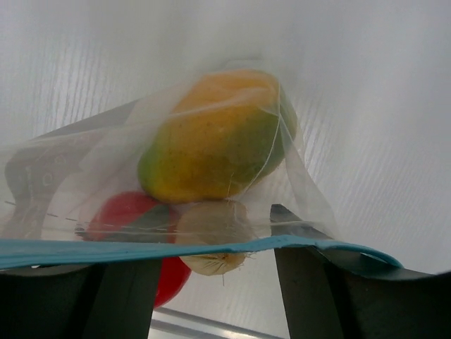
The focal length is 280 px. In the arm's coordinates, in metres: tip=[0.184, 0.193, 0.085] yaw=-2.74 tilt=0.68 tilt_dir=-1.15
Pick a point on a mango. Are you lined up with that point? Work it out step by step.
Mango: pixel (218, 144)
Where the gripper would land, going straight down: (219, 203)
Gap right in the picture ≈ -0.001 m
Gap up in the picture ≈ 0.034 m
Picture right, in the arm's axes = (cos(yaw), sin(yaw)) = (cos(-2.74), sin(-2.74)) = (-0.920, -0.391)
Picture up, in the arm's axes = (-sin(yaw), cos(yaw)) = (0.391, -0.920)
Move = gap right × picture right + gap up × picture up = -0.001 × (-0.920, -0.391) + 0.034 × (0.391, -0.920) = (0.014, -0.031) m
Goal = tip + move = (0.184, 0.193) + (0.014, -0.031) = (0.198, 0.162) m
Length of the move = √(0.014² + (-0.031)²) = 0.034 m
Lined up (within 0.02 m)? 0.034 ≥ 0.02, so no
